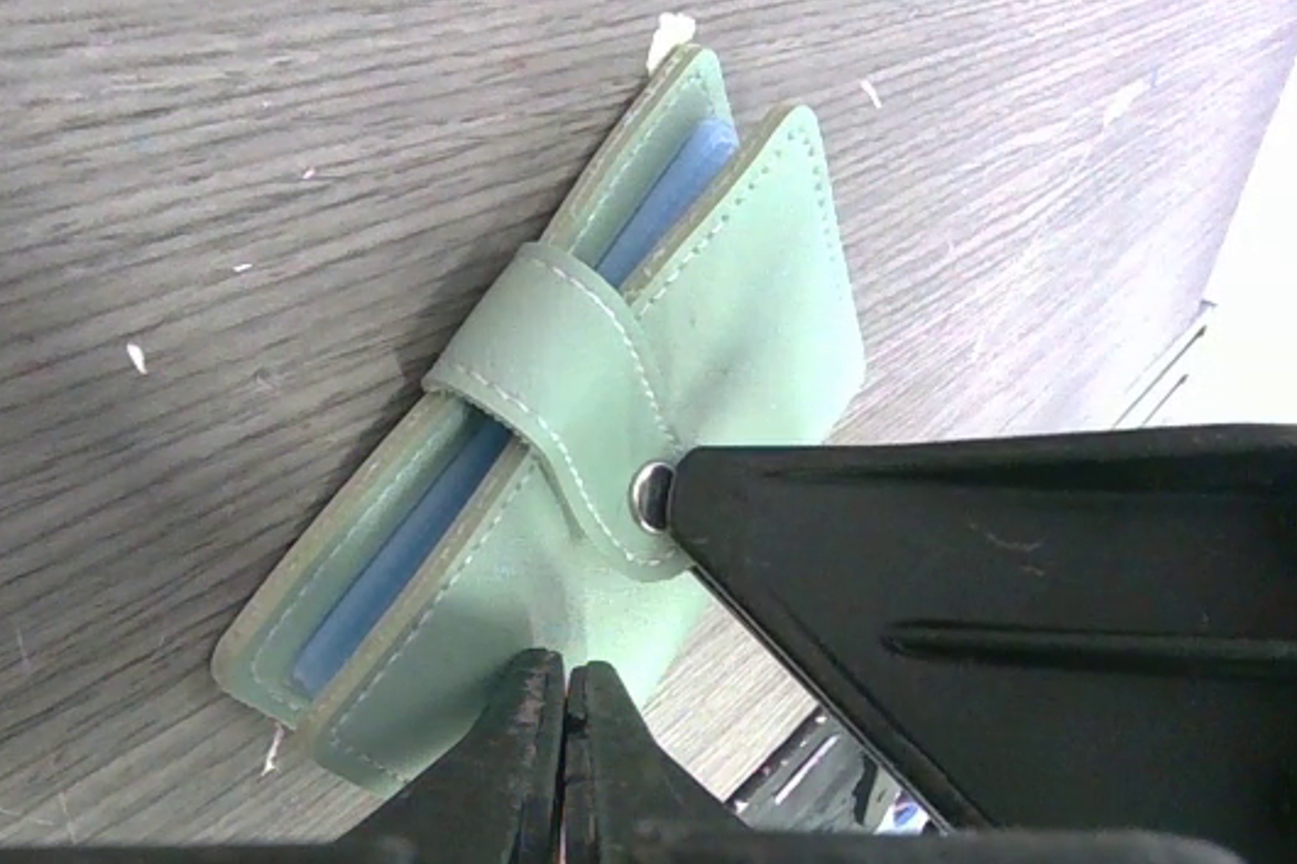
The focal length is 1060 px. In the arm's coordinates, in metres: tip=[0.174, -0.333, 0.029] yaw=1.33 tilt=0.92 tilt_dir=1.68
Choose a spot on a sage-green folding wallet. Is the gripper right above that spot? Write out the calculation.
Sage-green folding wallet: pixel (701, 356)
Going straight down, the gripper lands at: (470, 625)
Error right in the picture ~ 0.026 m
Error up in the picture ~ 0.040 m
Picture right, in the arm's axes = (cos(yaw), sin(yaw)) = (cos(1.33), sin(1.33)) = (0.238, 0.971)
Picture up, in the arm's axes = (-sin(yaw), cos(yaw)) = (-0.971, 0.238)
Move = error right * picture right + error up * picture up = 0.026 * (0.238, 0.971) + 0.040 * (-0.971, 0.238) = (-0.033, 0.035) m
Target = tip + move = (0.174, -0.333) + (-0.033, 0.035) = (0.141, -0.298) m
Length of the move = sqrt((-0.033)**2 + 0.035**2) = 0.048 m
Lined up (within 0.02 m)? 0.048 >= 0.02, so no
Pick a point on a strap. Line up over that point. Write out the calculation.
Strap: pixel (542, 361)
Going straight down, the gripper lands at: (470, 625)
Error right in the picture ~ 0.000 m
Error up in the picture ~ 0.047 m
Picture right, in the arm's axes = (cos(yaw), sin(yaw)) = (cos(1.33), sin(1.33)) = (0.238, 0.971)
Picture up, in the arm's axes = (-sin(yaw), cos(yaw)) = (-0.971, 0.238)
Move = error right * picture right + error up * picture up = 0.000 * (0.238, 0.971) + 0.047 * (-0.971, 0.238) = (-0.046, 0.011) m
Target = tip + move = (0.174, -0.333) + (-0.046, 0.011) = (0.128, -0.322) m
Length of the move = sqrt((-0.046)**2 + 0.011**2) = 0.047 m
Lined up to begin with (within 0.02 m)? 0.047 >= 0.02, so no
